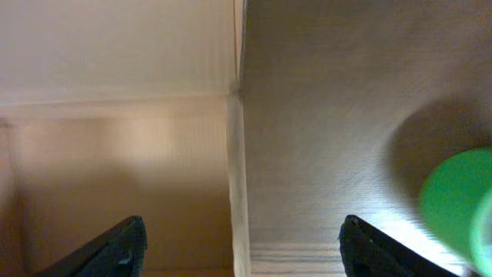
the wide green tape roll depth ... 17 centimeters
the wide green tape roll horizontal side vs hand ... Right
